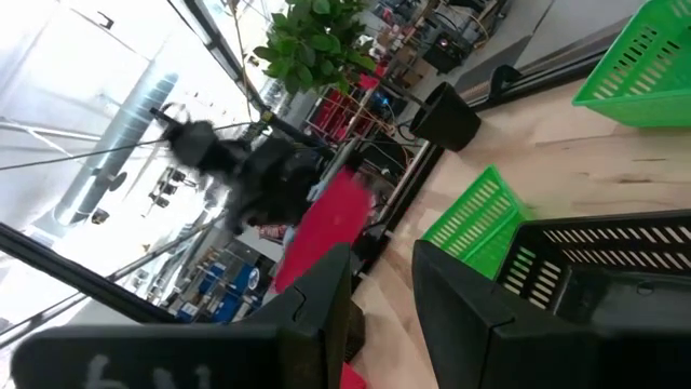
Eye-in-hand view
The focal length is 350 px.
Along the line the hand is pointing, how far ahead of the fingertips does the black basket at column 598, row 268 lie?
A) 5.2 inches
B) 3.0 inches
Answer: A) 5.2 inches
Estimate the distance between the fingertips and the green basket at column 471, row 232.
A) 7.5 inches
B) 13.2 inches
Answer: B) 13.2 inches
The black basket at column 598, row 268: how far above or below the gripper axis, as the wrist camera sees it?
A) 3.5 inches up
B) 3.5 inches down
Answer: B) 3.5 inches down
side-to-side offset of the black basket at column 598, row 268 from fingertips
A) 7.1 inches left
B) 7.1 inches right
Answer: B) 7.1 inches right
